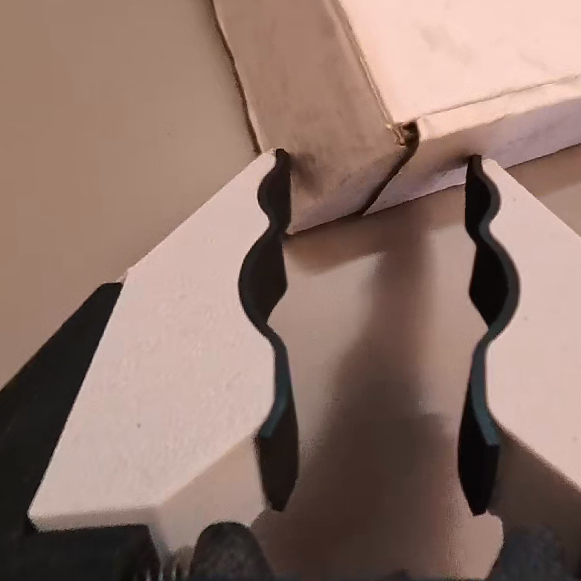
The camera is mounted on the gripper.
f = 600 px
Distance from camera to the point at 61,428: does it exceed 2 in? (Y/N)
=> Y
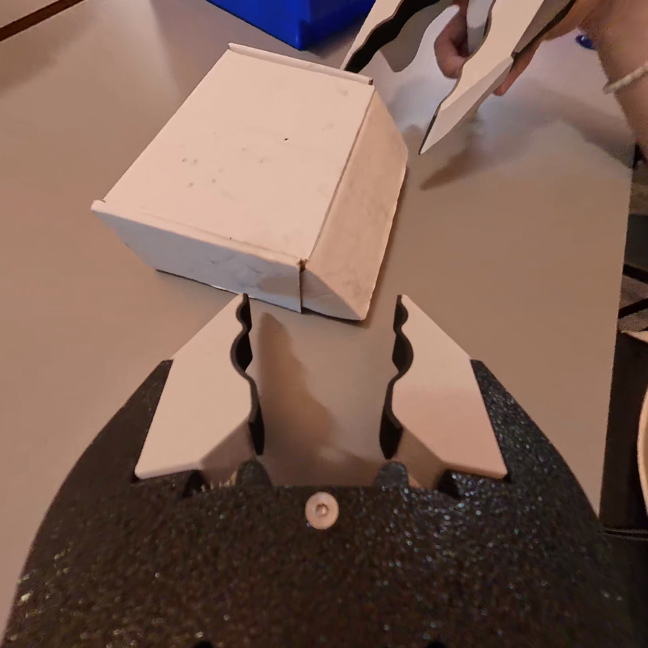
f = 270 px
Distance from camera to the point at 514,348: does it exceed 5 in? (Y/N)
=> Y
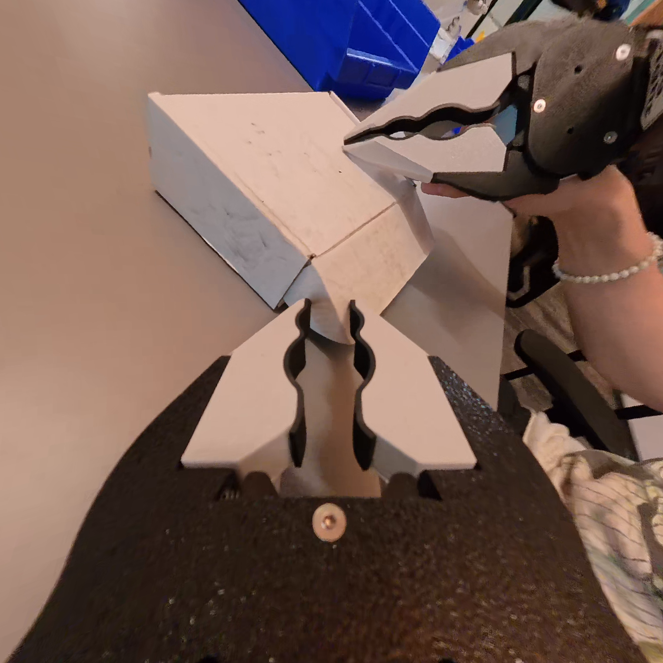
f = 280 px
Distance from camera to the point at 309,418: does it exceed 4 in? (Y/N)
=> Y
